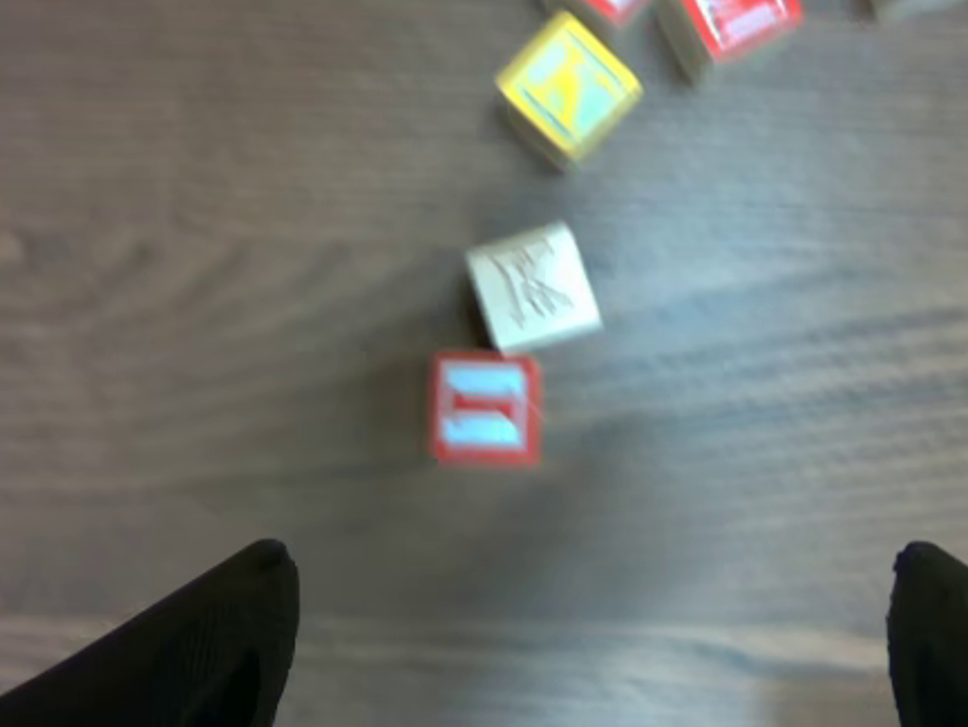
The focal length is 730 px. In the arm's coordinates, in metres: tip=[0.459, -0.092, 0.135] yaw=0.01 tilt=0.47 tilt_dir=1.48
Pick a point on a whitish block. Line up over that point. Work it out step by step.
Whitish block: pixel (528, 271)
Spot straight below the gripper: (558, 437)
Offset right in the image ≈ -0.009 m
Offset up in the image ≈ 0.050 m
Image right, in the arm's axes = (cos(yaw), sin(yaw)) = (cos(0.01), sin(0.01)) = (1.000, 0.010)
Image up, in the arm's axes = (-sin(yaw), cos(yaw)) = (-0.010, 1.000)
Move = offset right × image right + offset up × image up = -0.009 × (1.000, 0.010) + 0.050 × (-0.010, 1.000) = (-0.009, 0.050) m
New position = tip + move = (0.459, -0.092) + (-0.009, 0.050) = (0.450, -0.042) m
Length of the move = √((-0.009)² + 0.050²) = 0.051 m
Already lined up (within 0.02 m)? 0.051 ≥ 0.02, so no
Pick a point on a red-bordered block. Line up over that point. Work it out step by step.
Red-bordered block: pixel (484, 383)
Spot straight below the gripper: (558, 437)
Offset right in the image ≈ -0.022 m
Offset up in the image ≈ 0.019 m
Image right, in the arm's axes = (cos(yaw), sin(yaw)) = (cos(0.01), sin(0.01)) = (1.000, 0.010)
Image up, in the arm's axes = (-sin(yaw), cos(yaw)) = (-0.010, 1.000)
Move = offset right × image right + offset up × image up = -0.022 × (1.000, 0.010) + 0.019 × (-0.010, 1.000) = (-0.022, 0.019) m
New position = tip + move = (0.459, -0.092) + (-0.022, 0.019) = (0.437, -0.073) m
Length of the move = √((-0.022)² + 0.019²) = 0.029 m
Already lined up (within 0.02 m)? 0.029 ≥ 0.02, so no
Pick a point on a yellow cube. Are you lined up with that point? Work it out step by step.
Yellow cube: pixel (568, 88)
Spot straight below the gripper: (558, 437)
Offset right in the image ≈ 0.001 m
Offset up in the image ≈ 0.102 m
Image right, in the arm's axes = (cos(yaw), sin(yaw)) = (cos(0.01), sin(0.01)) = (1.000, 0.010)
Image up, in the arm's axes = (-sin(yaw), cos(yaw)) = (-0.010, 1.000)
Move = offset right × image right + offset up × image up = 0.001 × (1.000, 0.010) + 0.102 × (-0.010, 1.000) = (0.000, 0.102) m
New position = tip + move = (0.459, -0.092) + (0.000, 0.102) = (0.459, 0.010) m
Length of the move = √(0.000² + 0.102²) = 0.102 m
Lined up (within 0.02 m)? 0.102 ≥ 0.02, so no
